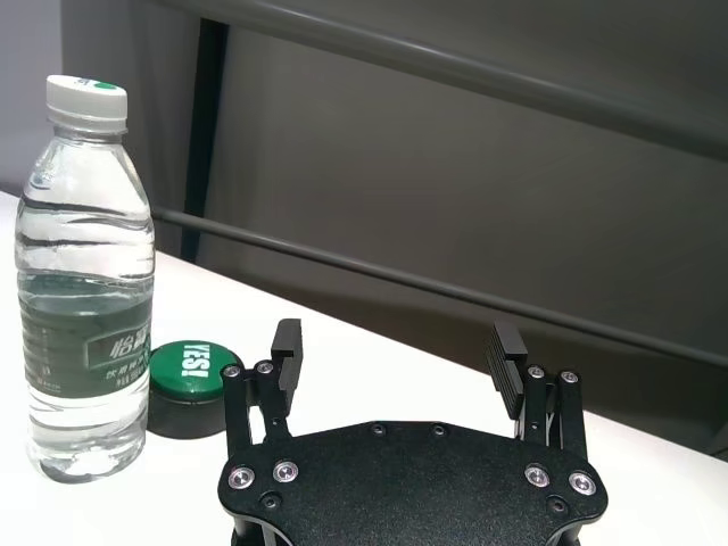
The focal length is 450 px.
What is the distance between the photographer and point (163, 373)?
31.9 centimetres

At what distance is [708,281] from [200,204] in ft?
3.46

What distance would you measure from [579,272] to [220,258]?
0.78 metres

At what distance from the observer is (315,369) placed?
43.7 cm

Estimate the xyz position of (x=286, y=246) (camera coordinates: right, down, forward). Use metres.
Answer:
(-0.129, -0.051, 0.720)

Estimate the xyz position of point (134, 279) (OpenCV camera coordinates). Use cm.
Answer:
(-11.6, 0.1, 22.4)

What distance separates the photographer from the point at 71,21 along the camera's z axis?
21.35 inches

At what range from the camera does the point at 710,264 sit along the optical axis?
2.795 ft

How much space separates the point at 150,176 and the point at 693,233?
3.356ft

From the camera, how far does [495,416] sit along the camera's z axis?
443mm

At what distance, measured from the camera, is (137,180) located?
22.4cm

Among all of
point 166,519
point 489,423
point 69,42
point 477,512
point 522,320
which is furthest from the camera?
point 522,320

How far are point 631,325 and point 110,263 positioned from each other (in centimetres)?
99.0

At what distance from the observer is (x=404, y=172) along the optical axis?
0.88m

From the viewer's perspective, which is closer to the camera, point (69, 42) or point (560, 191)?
point (69, 42)

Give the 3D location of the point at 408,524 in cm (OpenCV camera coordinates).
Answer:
(0.9, 5.2, 9.3)

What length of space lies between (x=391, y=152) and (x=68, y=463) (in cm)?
74.2

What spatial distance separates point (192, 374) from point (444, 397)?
0.804 ft

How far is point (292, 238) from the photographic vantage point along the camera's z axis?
984mm

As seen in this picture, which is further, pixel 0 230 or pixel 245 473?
pixel 0 230

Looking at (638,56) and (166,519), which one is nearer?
(166,519)

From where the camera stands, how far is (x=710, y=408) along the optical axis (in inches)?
37.66

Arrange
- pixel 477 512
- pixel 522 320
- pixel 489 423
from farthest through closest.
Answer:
1. pixel 522 320
2. pixel 489 423
3. pixel 477 512
